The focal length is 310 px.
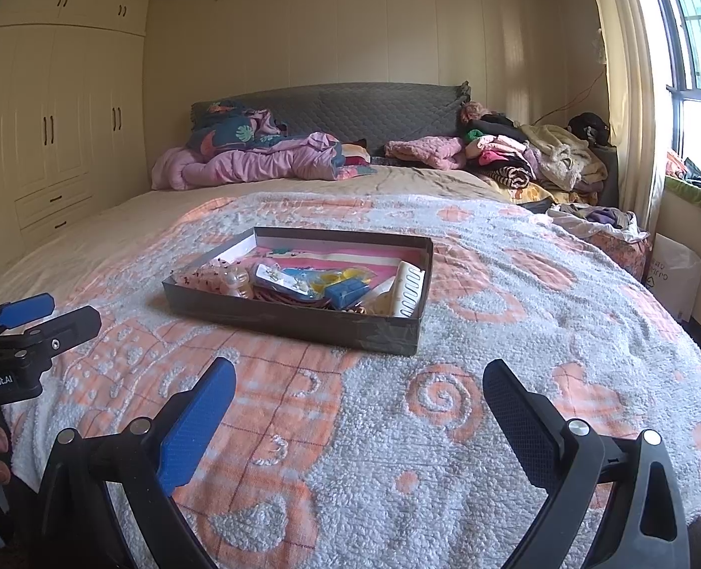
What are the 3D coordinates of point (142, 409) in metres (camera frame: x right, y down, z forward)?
(-0.177, 0.107, 0.200)

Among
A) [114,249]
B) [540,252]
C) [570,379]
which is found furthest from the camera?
[114,249]

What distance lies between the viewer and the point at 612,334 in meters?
0.251

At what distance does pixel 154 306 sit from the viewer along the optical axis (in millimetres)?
341

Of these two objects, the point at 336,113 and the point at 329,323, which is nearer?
the point at 329,323

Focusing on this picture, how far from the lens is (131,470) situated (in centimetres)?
4.7

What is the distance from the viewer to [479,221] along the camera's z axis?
26.36 inches

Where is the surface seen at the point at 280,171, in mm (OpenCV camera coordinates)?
(-341, -542, 1379)

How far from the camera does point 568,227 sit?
111.2cm

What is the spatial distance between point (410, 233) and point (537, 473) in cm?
54.5

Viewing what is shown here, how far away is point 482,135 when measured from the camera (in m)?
1.527

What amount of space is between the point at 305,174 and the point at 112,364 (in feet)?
4.063

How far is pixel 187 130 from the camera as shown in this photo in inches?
86.61

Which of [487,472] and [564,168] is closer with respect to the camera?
[487,472]

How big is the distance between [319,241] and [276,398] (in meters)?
0.304

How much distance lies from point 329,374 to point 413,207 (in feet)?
1.944

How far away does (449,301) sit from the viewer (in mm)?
336

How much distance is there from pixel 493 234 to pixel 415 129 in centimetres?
160.2

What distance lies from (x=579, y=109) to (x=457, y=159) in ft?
3.843

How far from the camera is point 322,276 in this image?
0.375 m

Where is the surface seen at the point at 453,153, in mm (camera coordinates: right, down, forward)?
(594, -761, 1594)

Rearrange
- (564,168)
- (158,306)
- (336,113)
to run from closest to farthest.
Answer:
(158,306) < (564,168) < (336,113)

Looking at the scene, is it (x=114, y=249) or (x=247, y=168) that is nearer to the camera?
(x=114, y=249)
